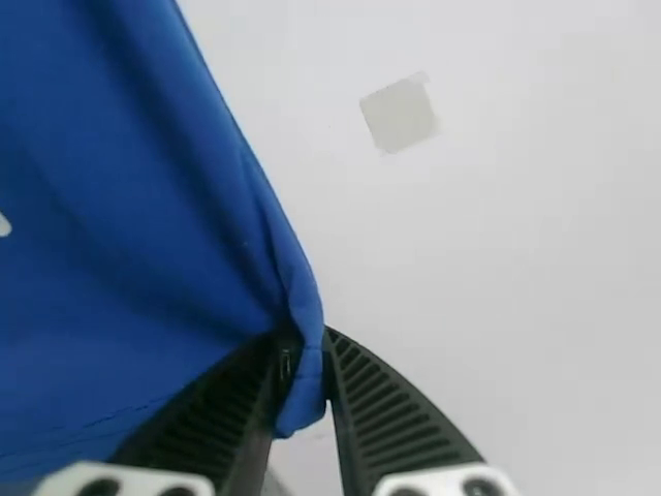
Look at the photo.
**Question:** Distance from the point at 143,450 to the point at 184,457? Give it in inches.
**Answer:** 0.3 inches

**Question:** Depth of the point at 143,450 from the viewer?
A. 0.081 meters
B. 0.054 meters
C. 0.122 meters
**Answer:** A

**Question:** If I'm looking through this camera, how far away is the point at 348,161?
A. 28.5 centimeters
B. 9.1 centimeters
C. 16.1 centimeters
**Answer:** A

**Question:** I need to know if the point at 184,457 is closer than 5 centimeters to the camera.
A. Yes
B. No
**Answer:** B

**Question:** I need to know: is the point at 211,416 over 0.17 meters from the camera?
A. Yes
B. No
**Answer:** B

